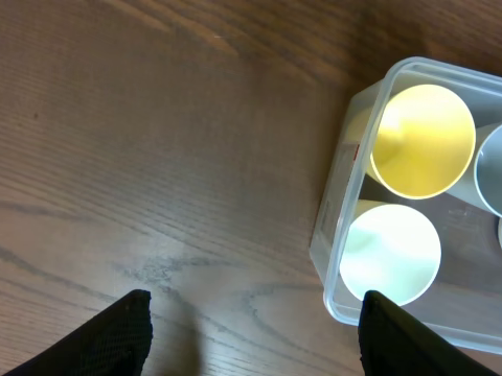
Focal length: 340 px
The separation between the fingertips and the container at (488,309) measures 373 mm.
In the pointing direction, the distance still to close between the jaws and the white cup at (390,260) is 127 mm.
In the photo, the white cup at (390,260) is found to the right of the gripper.
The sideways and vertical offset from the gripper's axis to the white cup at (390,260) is 102 mm to the right and 83 mm down.
